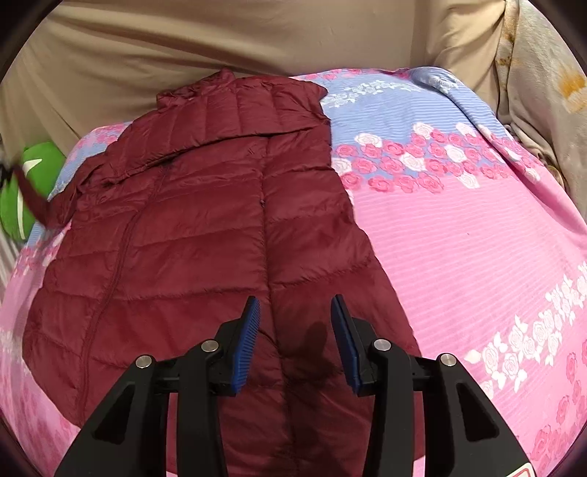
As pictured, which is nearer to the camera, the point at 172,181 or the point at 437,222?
the point at 437,222

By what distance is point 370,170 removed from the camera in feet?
0.859

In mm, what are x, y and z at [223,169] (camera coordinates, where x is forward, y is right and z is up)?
(277, -94, 102)

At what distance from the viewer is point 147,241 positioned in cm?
22.5

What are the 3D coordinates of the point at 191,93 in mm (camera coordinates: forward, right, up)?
(403, -243, 362)

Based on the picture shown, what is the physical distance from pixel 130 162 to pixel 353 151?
1.337 feet

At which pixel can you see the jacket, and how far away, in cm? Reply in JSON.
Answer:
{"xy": [206, 228], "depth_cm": 21.9}

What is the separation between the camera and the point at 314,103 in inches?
12.73

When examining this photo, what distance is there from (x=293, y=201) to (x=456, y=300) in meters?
0.181

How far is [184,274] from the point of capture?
189mm

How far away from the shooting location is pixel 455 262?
0.179 m

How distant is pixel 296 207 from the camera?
0.720 feet

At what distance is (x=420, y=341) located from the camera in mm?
143

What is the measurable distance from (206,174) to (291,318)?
22.5 cm

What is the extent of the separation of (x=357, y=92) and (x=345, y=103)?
0.172ft

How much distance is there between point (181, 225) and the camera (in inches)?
8.97

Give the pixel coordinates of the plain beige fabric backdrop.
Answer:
(219, 44)

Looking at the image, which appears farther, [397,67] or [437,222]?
[397,67]

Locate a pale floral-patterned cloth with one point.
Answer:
(542, 91)

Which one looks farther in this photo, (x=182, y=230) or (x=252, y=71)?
(x=252, y=71)
